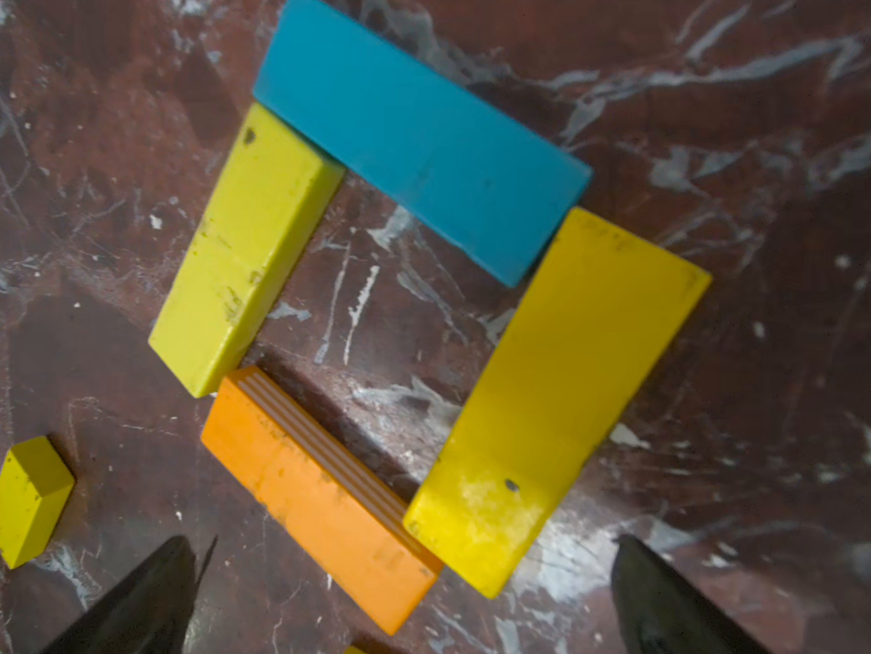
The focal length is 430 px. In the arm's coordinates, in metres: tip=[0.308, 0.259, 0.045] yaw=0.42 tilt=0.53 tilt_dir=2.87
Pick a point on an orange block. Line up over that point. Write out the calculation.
Orange block: at (325, 502)
Going straight down, the gripper lands at: (436, 501)
Error right in the picture ~ -0.036 m
Error up in the picture ~ -0.009 m
Picture right, in the arm's axes = (cos(yaw), sin(yaw)) = (cos(0.42), sin(0.42)) = (0.913, 0.408)
Picture up, in the arm's axes = (-sin(yaw), cos(yaw)) = (-0.408, 0.913)
Move = error right * picture right + error up * picture up = -0.036 * (0.913, 0.408) + (-0.009) * (-0.408, 0.913) = (-0.029, -0.023) m
Goal = tip + move = (0.308, 0.259) + (-0.029, -0.023) = (0.279, 0.236) m
Length of the move = sqrt((-0.029)**2 + (-0.023)**2) = 0.037 m
Lined up before the move (within 0.02 m)? 0.037 >= 0.02, so no
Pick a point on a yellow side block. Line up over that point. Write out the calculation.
Yellow side block: at (558, 394)
Going straight down, the gripper lands at: (436, 501)
Error right in the picture ~ 0.030 m
Error up in the picture ~ 0.032 m
Picture right, in the arm's axes = (cos(yaw), sin(yaw)) = (cos(0.42), sin(0.42)) = (0.913, 0.408)
Picture up, in the arm's axes = (-sin(yaw), cos(yaw)) = (-0.408, 0.913)
Move = error right * picture right + error up * picture up = 0.030 * (0.913, 0.408) + 0.032 * (-0.408, 0.913) = (0.014, 0.041) m
Goal = tip + move = (0.308, 0.259) + (0.014, 0.041) = (0.322, 0.300) m
Length of the move = sqrt(0.014**2 + 0.041**2) = 0.043 m
Lined up before the move (within 0.02 m)? 0.043 >= 0.02, so no
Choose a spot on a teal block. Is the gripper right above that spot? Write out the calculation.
Teal block: at (420, 140)
Going straight down, the gripper lands at: (436, 501)
Error right in the picture ~ -0.005 m
Error up in the picture ~ 0.087 m
Picture right, in the arm's axes = (cos(yaw), sin(yaw)) = (cos(0.42), sin(0.42)) = (0.913, 0.408)
Picture up, in the arm's axes = (-sin(yaw), cos(yaw)) = (-0.408, 0.913)
Move = error right * picture right + error up * picture up = -0.005 * (0.913, 0.408) + 0.087 * (-0.408, 0.913) = (-0.040, 0.077) m
Goal = tip + move = (0.308, 0.259) + (-0.040, 0.077) = (0.268, 0.336) m
Length of the move = sqrt((-0.040)**2 + 0.077**2) = 0.087 m
Lined up (within 0.02 m)? 0.087 >= 0.02, so no
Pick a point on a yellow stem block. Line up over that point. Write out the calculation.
Yellow stem block: at (244, 248)
Going straight down, the gripper lands at: (436, 501)
Error right in the picture ~ -0.062 m
Error up in the picture ~ 0.062 m
Picture right, in the arm's axes = (cos(yaw), sin(yaw)) = (cos(0.42), sin(0.42)) = (0.913, 0.408)
Picture up, in the arm's axes = (-sin(yaw), cos(yaw)) = (-0.408, 0.913)
Move = error right * picture right + error up * picture up = -0.062 * (0.913, 0.408) + 0.062 * (-0.408, 0.913) = (-0.082, 0.031) m
Goal = tip + move = (0.308, 0.259) + (-0.082, 0.031) = (0.226, 0.290) m
Length of the move = sqrt((-0.082)**2 + 0.031**2) = 0.088 m
Lined up before the move (within 0.02 m)? 0.088 >= 0.02, so no
